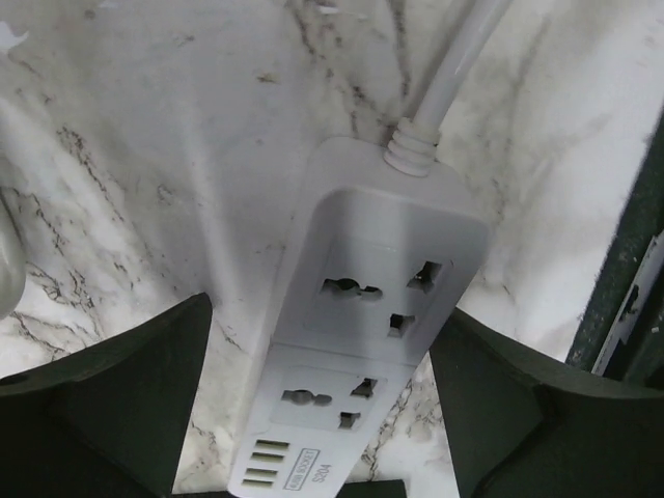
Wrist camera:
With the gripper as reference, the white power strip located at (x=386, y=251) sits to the right.
